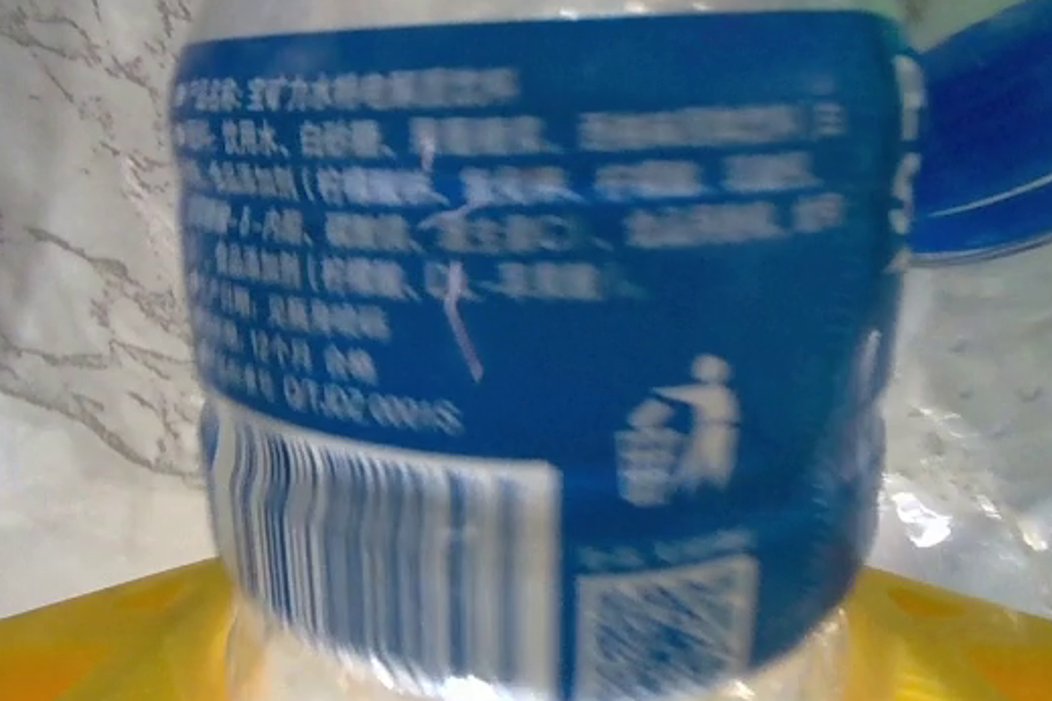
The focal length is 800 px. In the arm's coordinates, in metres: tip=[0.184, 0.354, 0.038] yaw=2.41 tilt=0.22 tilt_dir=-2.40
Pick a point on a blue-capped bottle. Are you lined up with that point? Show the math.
Blue-capped bottle: at (542, 126)
Spot straight below the gripper: (532, 501)
Gap right in the picture ≈ 0.001 m
Gap up in the picture ≈ 0.054 m
Picture right, in the arm's axes = (cos(yaw), sin(yaw)) = (cos(2.41), sin(2.41)) = (-0.744, 0.668)
Picture up, in the arm's axes = (-sin(yaw), cos(yaw)) = (-0.668, -0.744)
Move = gap right * picture right + gap up * picture up = 0.001 * (-0.744, 0.668) + 0.054 * (-0.668, -0.744) = (-0.037, -0.040) m
Goal = tip + move = (0.184, 0.354) + (-0.037, -0.040) = (0.147, 0.314) m
Length of the move = sqrt((-0.037)^2 + (-0.040)^2) = 0.054 m
Lined up (within 0.02 m)? 0.054 >= 0.02, so no
